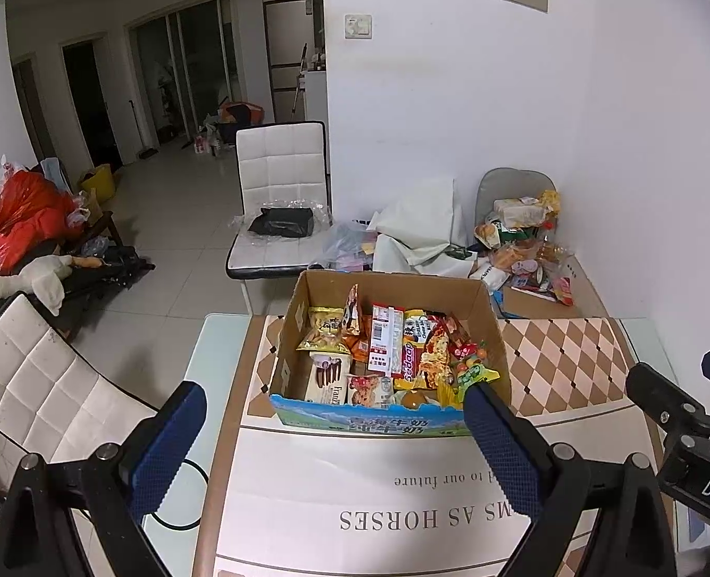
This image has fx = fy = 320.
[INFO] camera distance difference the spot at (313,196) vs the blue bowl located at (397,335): Blue bowl not visible.
[INFO] depth reading for the spot at (431,528): 35 cm.
[INFO] cardboard box visible: Y.
